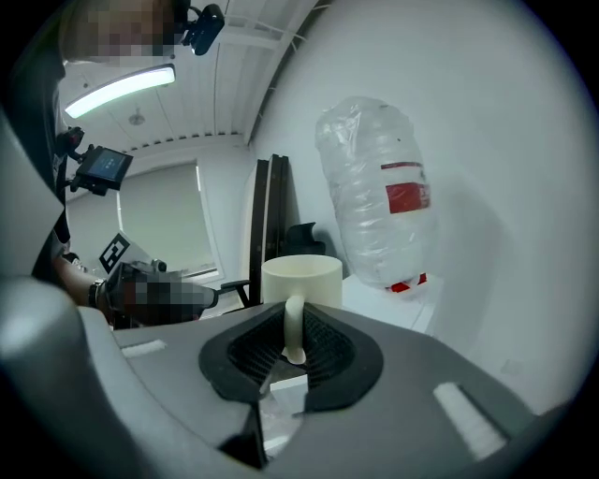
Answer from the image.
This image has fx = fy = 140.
- Find the depth of the cup seen at [302, 278]. (in centimetres)
- Approx. 10.7 cm.
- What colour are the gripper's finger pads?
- Black
- what is distance of the surface at [337, 124] to the camera
(in centimetres)
- Approx. 26.4 cm.
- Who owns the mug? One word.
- Unknown
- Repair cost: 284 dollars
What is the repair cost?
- The repair cost is 284 dollars.
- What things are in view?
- Mug, gripper, clear plastic packaging, ceiling light, person
